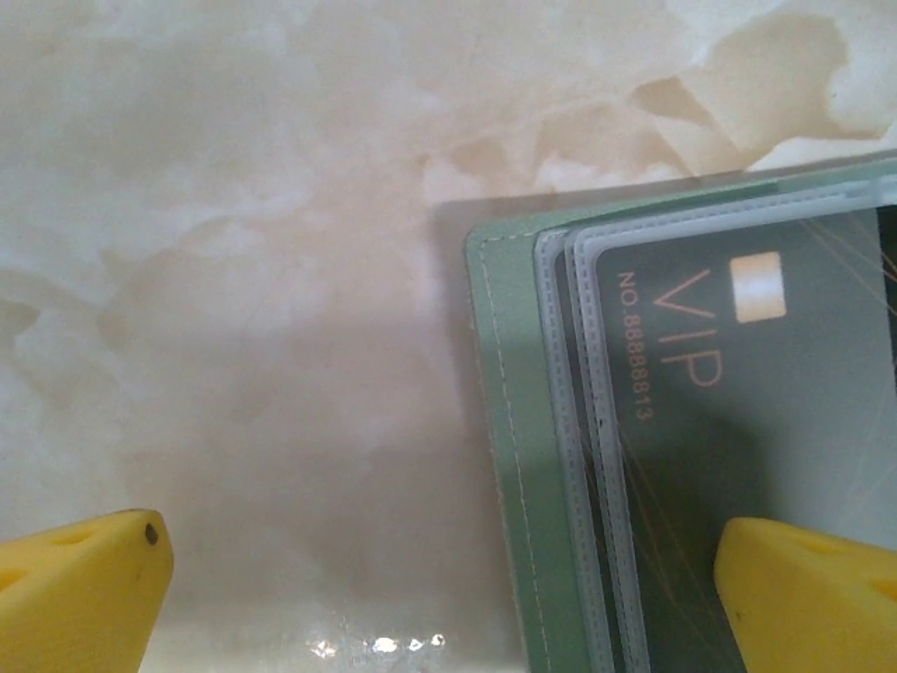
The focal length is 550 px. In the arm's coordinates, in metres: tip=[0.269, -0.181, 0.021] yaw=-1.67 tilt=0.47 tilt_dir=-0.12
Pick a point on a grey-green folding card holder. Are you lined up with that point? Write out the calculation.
Grey-green folding card holder: at (562, 623)
Going straight down, the gripper lands at: (443, 522)
Error right in the picture ≈ 0.022 m
Error up in the picture ≈ -0.015 m
Picture right, in the arm's axes = (cos(yaw), sin(yaw)) = (cos(-1.67), sin(-1.67)) = (-0.099, -0.995)
Picture up, in the arm's axes = (-sin(yaw), cos(yaw)) = (0.995, -0.099)
Move = error right × picture right + error up × picture up = 0.022 × (-0.099, -0.995) + (-0.015) × (0.995, -0.099) = (-0.017, -0.020) m
Target = tip + move = (0.269, -0.181) + (-0.017, -0.020) = (0.252, -0.201) m
Distance to move = √((-0.017)² + (-0.020)²) = 0.026 m
Lined up (within 0.02 m)? 0.026 ≥ 0.02, so no
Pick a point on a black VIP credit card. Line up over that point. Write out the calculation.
Black VIP credit card: at (749, 335)
Going straight down, the gripper lands at: (443, 522)
Error right in the picture ≈ 0.051 m
Error up in the picture ≈ 0.035 m
Picture right, in the arm's axes = (cos(yaw), sin(yaw)) = (cos(-1.67), sin(-1.67)) = (-0.099, -0.995)
Picture up, in the arm's axes = (-sin(yaw), cos(yaw)) = (0.995, -0.099)
Move = error right × picture right + error up × picture up = 0.051 × (-0.099, -0.995) + 0.035 × (0.995, -0.099) = (0.030, -0.054) m
Target = tip + move = (0.269, -0.181) + (0.030, -0.054) = (0.299, -0.235) m
Distance to move = √(0.030² + (-0.054)²) = 0.062 m
Lined up before the move (within 0.02 m)? 0.062 ≥ 0.02, so no
